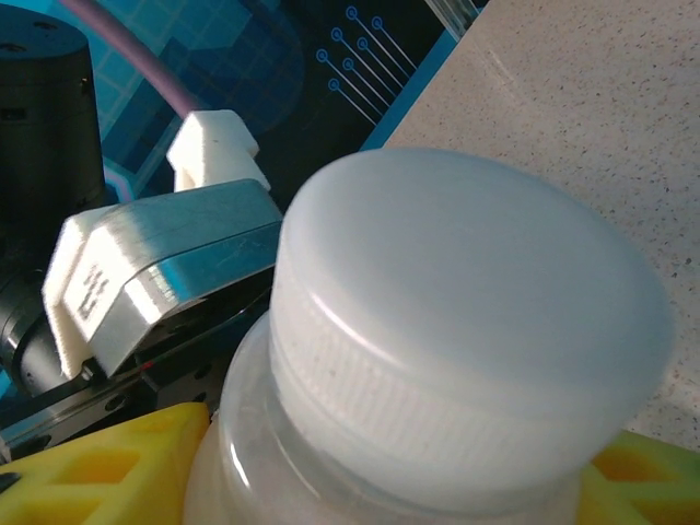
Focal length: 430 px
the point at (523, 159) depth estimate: 417 mm
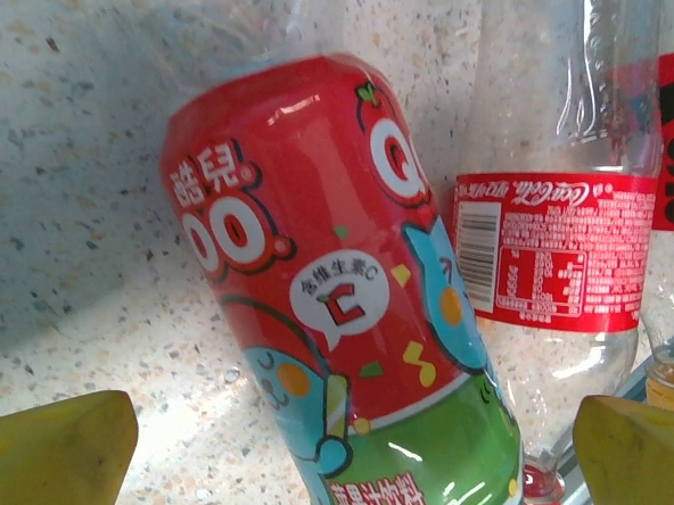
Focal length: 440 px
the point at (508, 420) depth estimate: 110 mm
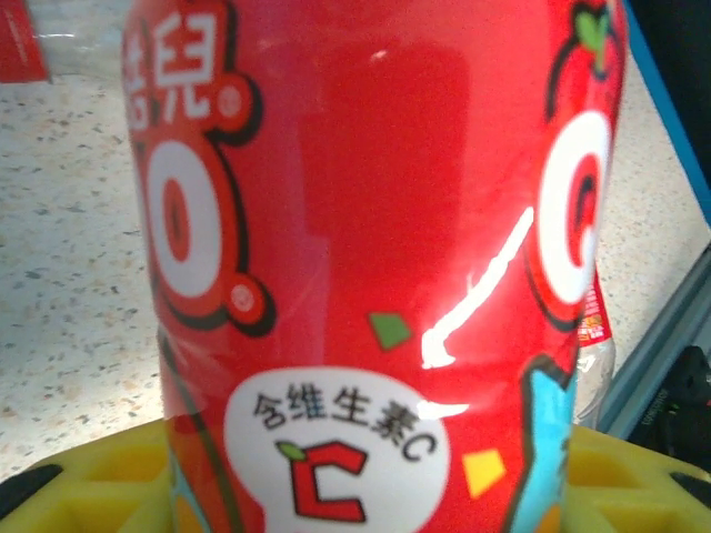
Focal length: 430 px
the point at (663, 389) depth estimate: 382 mm
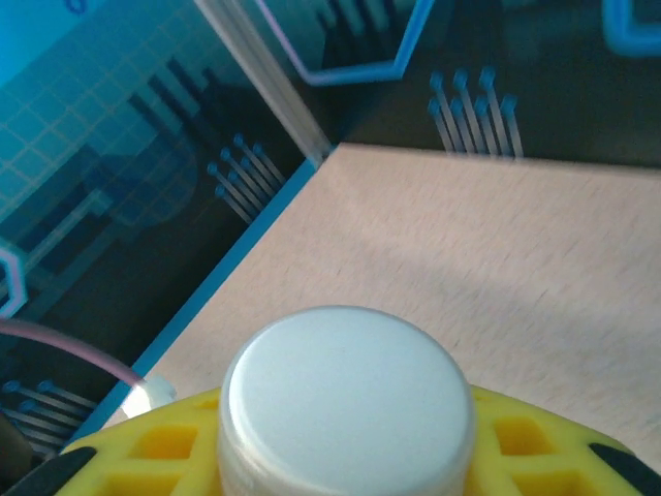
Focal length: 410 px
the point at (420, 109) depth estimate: 588 mm
